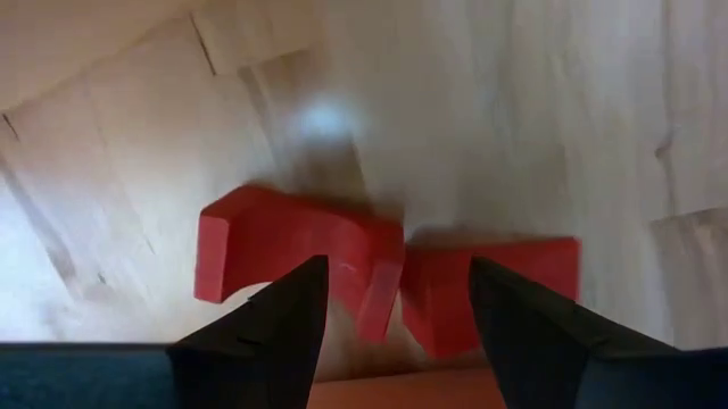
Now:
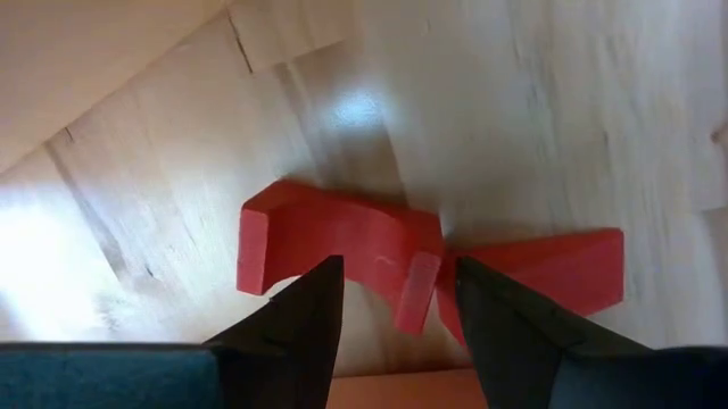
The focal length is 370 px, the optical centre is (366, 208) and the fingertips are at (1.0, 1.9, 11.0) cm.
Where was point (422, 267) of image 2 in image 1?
[384, 274]
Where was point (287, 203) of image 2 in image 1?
[249, 209]
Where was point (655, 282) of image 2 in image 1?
[607, 288]
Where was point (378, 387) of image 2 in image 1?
[346, 392]
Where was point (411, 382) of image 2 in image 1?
[383, 386]
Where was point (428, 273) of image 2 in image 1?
[390, 279]
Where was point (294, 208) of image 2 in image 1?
[256, 214]
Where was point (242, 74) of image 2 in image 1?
[205, 76]
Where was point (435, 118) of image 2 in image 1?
[398, 127]
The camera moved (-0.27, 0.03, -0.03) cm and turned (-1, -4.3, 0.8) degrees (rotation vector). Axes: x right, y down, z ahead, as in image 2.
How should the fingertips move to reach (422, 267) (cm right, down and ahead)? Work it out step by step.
In image 1: (384, 274)
Lens distortion: small
Corrected for the turn = (384, 274) rotated by (1, 4.3, -0.8) degrees = (413, 267)
Shift in x = 413 − 422 = -9 px, too small to triangulate
Depth by eye ≈ 10.2 cm
Right of the camera = (x − centre x) × depth ÷ focal length = (422 − 366) × 10.2 ÷ 370 = 1.5 cm
Down from the camera = (y − centre y) × depth ÷ focal length = (267 − 208) × 10.2 ÷ 370 = 1.6 cm
From the fingertips = (right, down, depth) − fingertips = (1.5, 1.6, 10.2) − (1.0, 1.9, 11.0) = (0.5, -0.3, -0.8) cm
Between the fingers? yes
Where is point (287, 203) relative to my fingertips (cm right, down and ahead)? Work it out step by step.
In image 1: (249, 209)
Lens distortion: small
Corrected for the turn = (249, 209) rotated by (1, 4.3, -0.8) degrees = (279, 204)
Shift in x = 279 − 287 = -8 px, too small to triangulate
Depth by eye ≈ 10.9 cm
Right of the camera = (x − centre x) × depth ÷ focal length = (287 − 366) × 10.9 ÷ 370 = -2.3 cm
Down from the camera = (y − centre y) × depth ÷ focal length = (203 − 208) × 10.9 ÷ 370 = -0.1 cm
From the fingertips = (right, down, depth) − fingertips = (-2.3, -0.1, 10.9) − (1.0, 1.9, 11.0) = (-3.3, -2.0, -0.1) cm
Between the fingers? no
